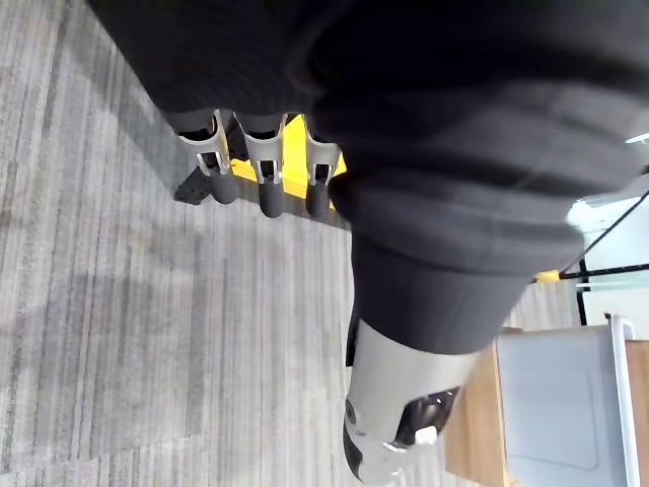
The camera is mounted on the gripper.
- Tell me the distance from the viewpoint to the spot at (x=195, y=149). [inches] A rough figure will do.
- 5 inches
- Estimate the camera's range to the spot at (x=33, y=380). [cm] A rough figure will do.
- 44 centimeters
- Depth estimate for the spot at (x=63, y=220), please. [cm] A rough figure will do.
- 50 centimeters
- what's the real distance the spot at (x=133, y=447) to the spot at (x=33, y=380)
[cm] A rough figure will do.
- 18 centimeters
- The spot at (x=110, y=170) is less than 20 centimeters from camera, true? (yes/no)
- no
